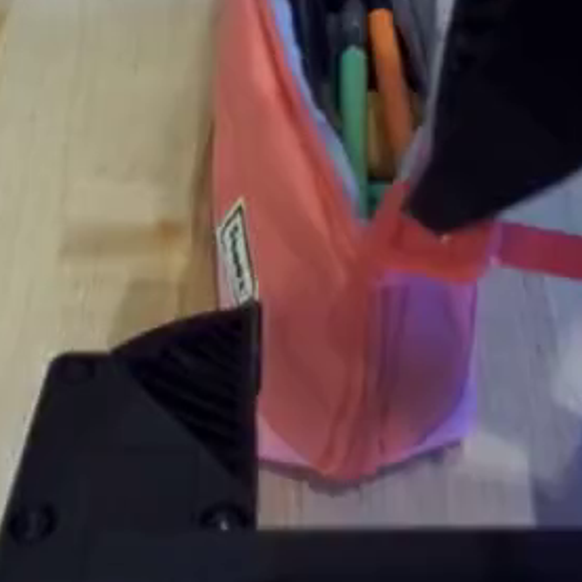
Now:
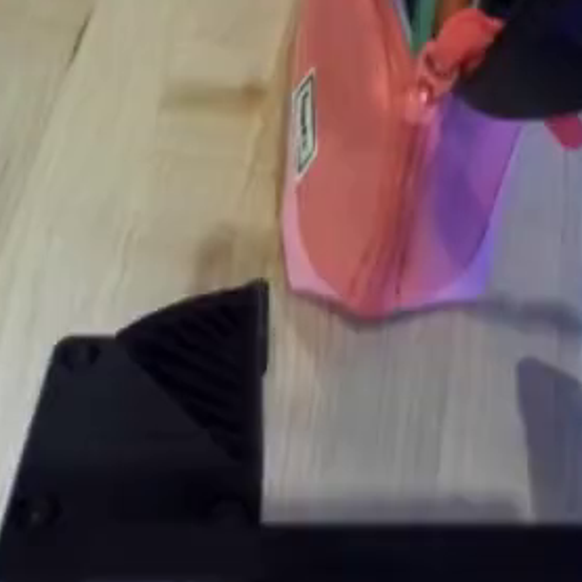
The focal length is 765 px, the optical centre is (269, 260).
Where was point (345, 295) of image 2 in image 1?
[318, 458]
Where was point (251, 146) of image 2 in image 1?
[173, 290]
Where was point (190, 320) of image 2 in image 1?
on the gripper
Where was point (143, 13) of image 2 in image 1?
[30, 154]
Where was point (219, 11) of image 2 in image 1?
[118, 145]
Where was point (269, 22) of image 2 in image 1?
[177, 151]
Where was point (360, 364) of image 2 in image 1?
hidden
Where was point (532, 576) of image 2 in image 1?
on the gripper
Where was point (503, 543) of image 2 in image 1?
on the gripper
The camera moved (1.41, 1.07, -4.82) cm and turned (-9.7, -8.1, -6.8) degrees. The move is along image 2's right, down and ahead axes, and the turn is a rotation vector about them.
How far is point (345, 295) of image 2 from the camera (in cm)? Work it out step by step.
Match in image 1: (318, 458)
Lens distortion: small
Corrected for the turn = (318, 458) rotated by (9.7, 8.1, 6.8) degrees = (409, 337)
Shift in x = 409 - 345 = 64 px
Pixels from centre = 409 - 269 = 140 px
Depth = (focal length * move right - pixels from centre * move ahead) / shift = (765 * 1.41 - 140 * (-4.82)) / 64 = (1078.65 - (-674.8)) / 64 = 1753.45 / 64 = 27.4 cm
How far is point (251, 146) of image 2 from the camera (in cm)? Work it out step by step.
Match in image 1: (173, 290)
Lens distortion: small
Corrected for the turn = (173, 290) rotated by (9.7, 8.1, 6.8) degrees = (286, 155)
Shift in x = 286 - 251 = 35 px
Pixels from centre = 286 - 269 = 17 px
Depth = (focal length * move right - pixels from centre * move ahead) / shift = (765 * 1.41 - 17 * (-4.82)) / 35 = (1078.65 - (-81.94)) / 35 = 1160.59 / 35 = 33.2 cm
